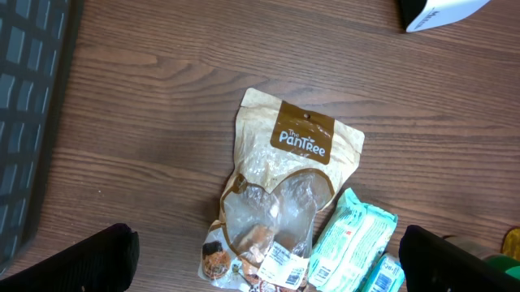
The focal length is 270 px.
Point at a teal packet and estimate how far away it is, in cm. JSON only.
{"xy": [354, 238], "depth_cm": 30.2}
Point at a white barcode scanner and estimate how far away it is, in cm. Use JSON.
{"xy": [426, 13], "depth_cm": 28.7}
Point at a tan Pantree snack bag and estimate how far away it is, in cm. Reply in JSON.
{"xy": [298, 148], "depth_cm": 28.5}
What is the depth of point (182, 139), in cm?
30.8
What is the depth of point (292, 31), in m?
0.318
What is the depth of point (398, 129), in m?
0.331
